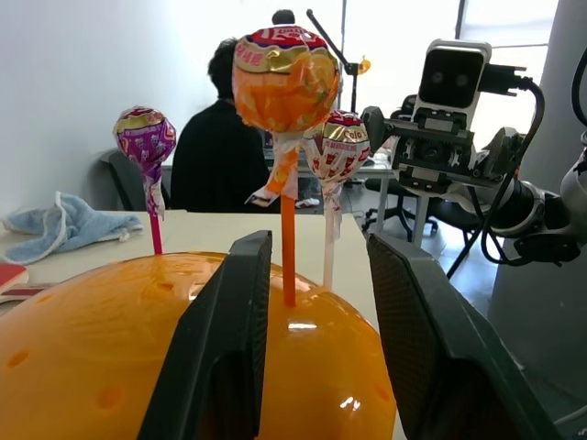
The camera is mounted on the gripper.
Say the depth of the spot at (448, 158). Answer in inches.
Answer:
11.4 inches.
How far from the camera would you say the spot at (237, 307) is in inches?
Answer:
2.7 inches.
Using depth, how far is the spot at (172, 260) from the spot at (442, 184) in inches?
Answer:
9.6 inches.
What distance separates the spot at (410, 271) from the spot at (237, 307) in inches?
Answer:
1.4 inches.
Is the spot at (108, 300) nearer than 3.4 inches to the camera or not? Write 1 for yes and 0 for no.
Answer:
0
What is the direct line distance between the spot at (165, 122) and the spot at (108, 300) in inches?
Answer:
4.1 inches.
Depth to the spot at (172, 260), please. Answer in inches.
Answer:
5.5 inches.
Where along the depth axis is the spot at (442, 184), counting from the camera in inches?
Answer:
12.0 inches.
